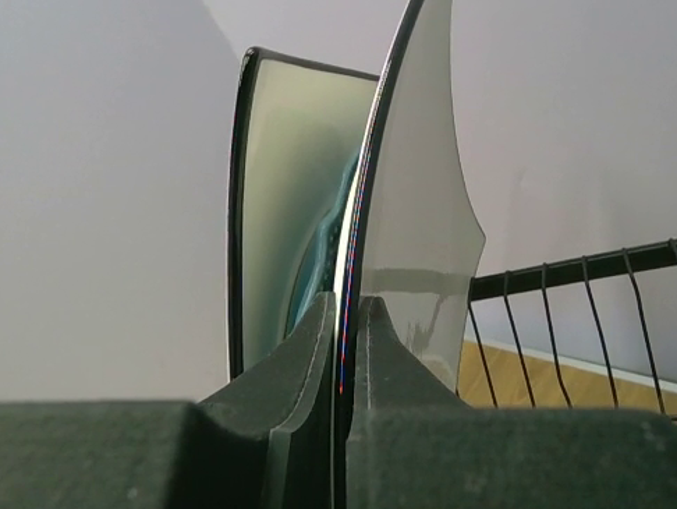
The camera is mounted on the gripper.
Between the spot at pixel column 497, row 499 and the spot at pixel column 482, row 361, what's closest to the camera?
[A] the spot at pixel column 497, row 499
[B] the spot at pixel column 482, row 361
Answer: A
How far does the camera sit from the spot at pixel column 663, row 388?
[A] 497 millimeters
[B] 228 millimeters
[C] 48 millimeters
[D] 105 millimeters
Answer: A
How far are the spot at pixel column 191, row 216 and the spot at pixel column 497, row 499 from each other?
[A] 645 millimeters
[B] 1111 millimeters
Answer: A
